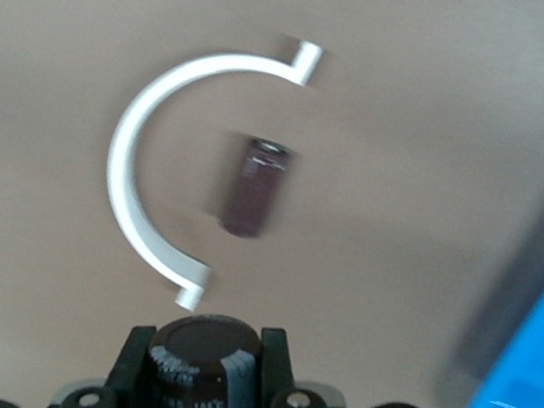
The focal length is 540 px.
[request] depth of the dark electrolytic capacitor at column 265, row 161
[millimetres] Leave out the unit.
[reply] 337
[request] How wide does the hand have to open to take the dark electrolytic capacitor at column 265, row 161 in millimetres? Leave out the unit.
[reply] 26
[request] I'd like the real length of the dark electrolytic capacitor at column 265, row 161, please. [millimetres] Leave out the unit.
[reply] 65
